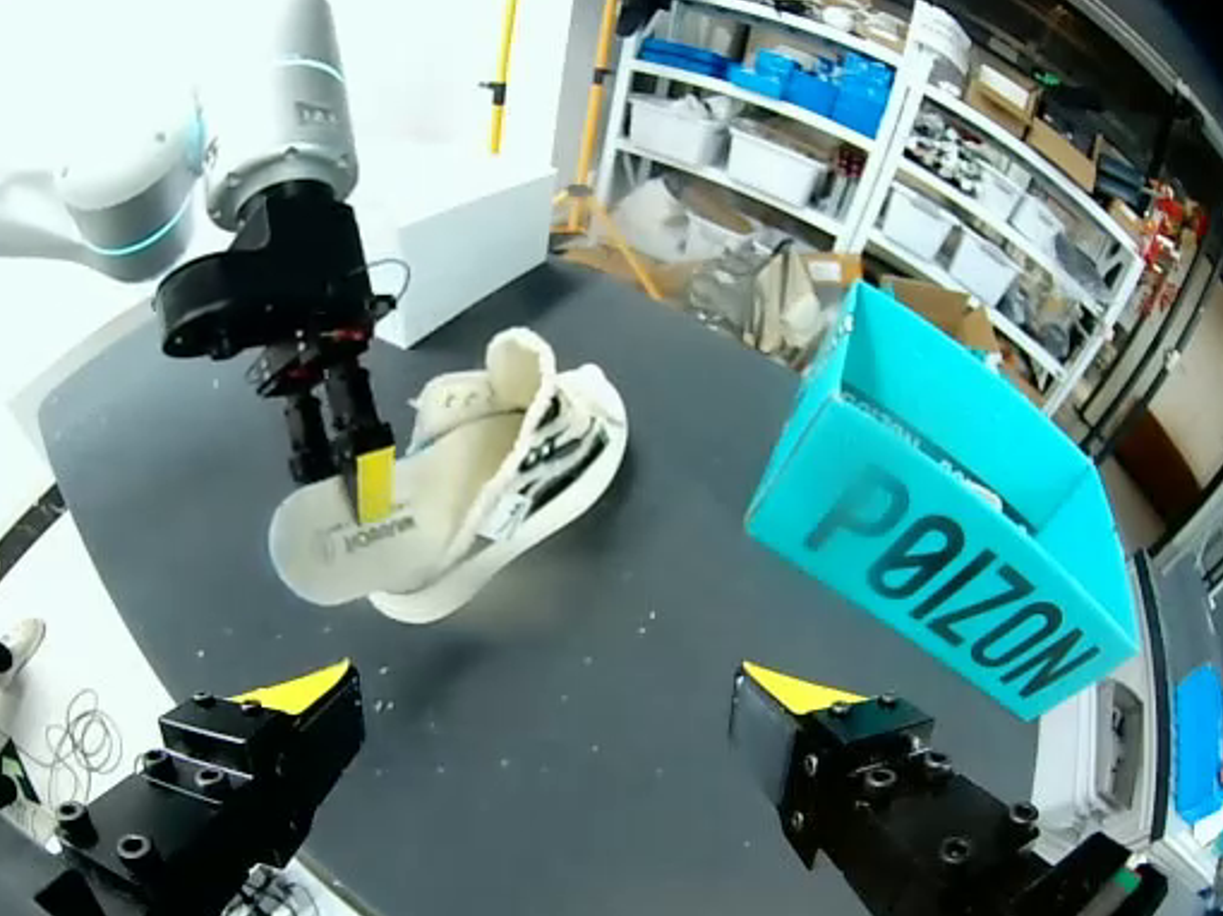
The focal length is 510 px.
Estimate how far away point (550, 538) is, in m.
0.38
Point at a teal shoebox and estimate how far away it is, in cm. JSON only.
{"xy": [919, 490], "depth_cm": 27.8}
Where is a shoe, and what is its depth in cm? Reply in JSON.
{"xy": [531, 437], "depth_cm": 30.5}
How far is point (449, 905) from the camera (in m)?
0.21
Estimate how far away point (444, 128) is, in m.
1.66
